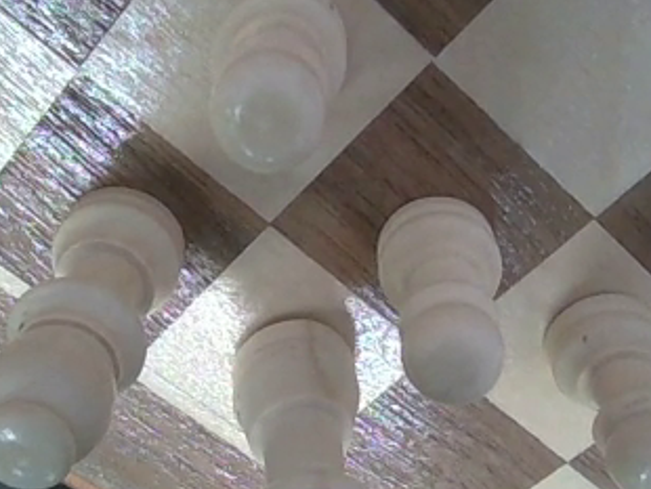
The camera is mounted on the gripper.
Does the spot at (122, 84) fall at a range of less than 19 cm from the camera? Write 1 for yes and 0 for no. 1
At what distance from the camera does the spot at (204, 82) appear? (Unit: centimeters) The camera sees the spot at (204, 82) at a depth of 10.0 cm.
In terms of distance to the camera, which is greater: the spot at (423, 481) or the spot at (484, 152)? Of the pair the spot at (423, 481) and the spot at (484, 152), the one farther out is the spot at (423, 481).
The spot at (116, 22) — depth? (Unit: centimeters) The distance between the lens and the spot at (116, 22) is 9.7 cm.
